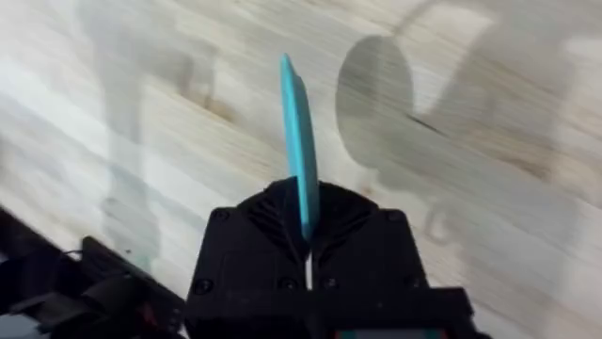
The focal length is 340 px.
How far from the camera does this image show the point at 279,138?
36.0 centimetres

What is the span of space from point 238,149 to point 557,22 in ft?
0.989

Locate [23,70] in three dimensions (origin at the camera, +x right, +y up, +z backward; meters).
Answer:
(-0.393, 0.132, -0.478)

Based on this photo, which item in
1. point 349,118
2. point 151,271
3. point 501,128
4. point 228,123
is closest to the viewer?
point 501,128

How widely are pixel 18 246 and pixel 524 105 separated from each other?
2.667 feet

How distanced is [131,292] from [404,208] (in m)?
0.409

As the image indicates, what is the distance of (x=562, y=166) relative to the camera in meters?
0.273

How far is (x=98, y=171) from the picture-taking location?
48.4 cm

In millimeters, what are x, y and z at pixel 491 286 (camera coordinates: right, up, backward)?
(178, -117, -328)

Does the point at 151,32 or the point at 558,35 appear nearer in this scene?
the point at 558,35

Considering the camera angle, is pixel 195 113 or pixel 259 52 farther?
pixel 195 113

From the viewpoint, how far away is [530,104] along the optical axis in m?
0.267

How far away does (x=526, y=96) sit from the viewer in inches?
10.48

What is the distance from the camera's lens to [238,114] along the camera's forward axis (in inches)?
14.54

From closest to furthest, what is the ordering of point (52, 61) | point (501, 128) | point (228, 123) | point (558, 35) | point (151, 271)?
point (558, 35)
point (501, 128)
point (228, 123)
point (52, 61)
point (151, 271)

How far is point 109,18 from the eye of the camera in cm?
39.4

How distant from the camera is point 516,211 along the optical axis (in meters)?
0.297

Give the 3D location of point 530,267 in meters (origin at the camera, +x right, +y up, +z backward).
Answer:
(0.203, -0.093, -0.309)

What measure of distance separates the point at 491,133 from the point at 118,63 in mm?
407

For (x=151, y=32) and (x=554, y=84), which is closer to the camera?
(x=554, y=84)

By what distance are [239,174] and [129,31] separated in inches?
8.05

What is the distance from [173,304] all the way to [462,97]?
18.22 inches

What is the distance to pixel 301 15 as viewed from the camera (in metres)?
0.311
